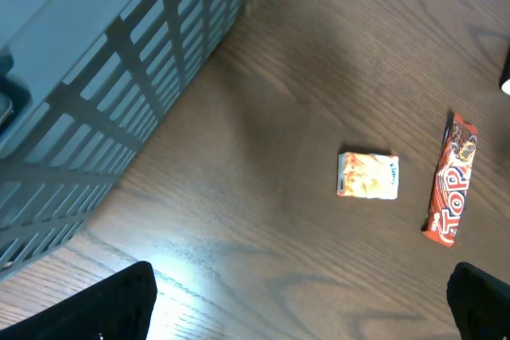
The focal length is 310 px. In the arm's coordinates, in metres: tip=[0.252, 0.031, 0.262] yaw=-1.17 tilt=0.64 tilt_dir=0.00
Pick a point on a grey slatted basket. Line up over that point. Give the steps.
Grey slatted basket: pixel (97, 116)
Going straight down, the gripper lands at: (234, 228)
Gap right in the image ≈ -0.095 m
Gap up in the image ≈ 0.076 m
Image right, in the arm's axes = (cos(yaw), sin(yaw)) = (cos(-1.17), sin(-1.17)) = (0.390, -0.921)
Image up, in the arm's axes = (-sin(yaw), cos(yaw)) = (0.921, 0.390)
Move = gap right * image right + gap up * image up = -0.095 * (0.390, -0.921) + 0.076 * (0.921, 0.390) = (0.033, 0.117) m
Goal = tip + move = (0.252, 0.031) + (0.033, 0.117) = (0.285, 0.148) m
Distance to move = sqrt(0.033^2 + 0.117^2) = 0.122 m
Lined up before moving (within 0.02 m)? 0.122 >= 0.02, so no
